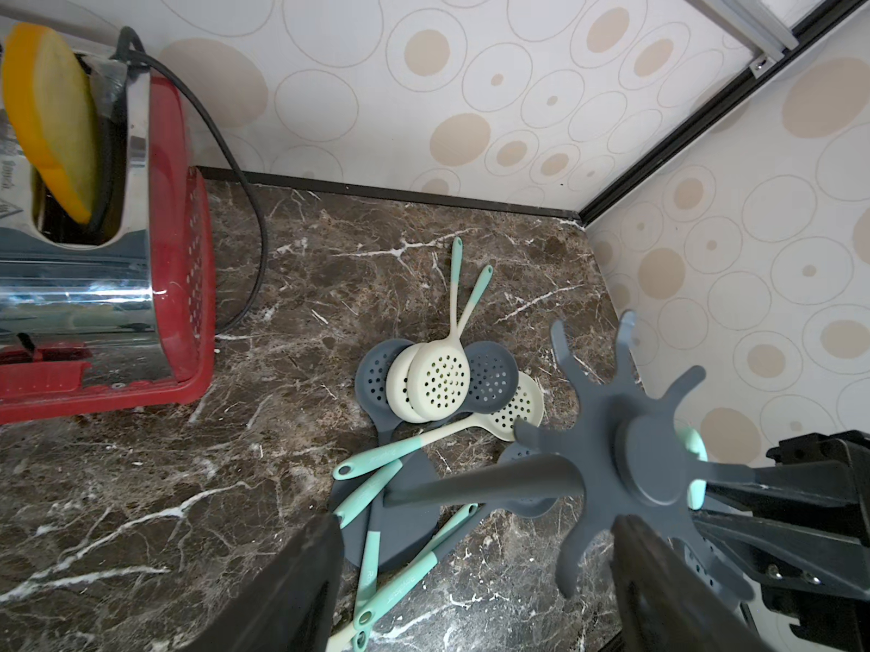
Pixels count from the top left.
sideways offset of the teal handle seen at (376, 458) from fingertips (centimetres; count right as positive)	-11
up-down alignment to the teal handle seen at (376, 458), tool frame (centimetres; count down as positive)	23
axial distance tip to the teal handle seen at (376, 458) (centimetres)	25
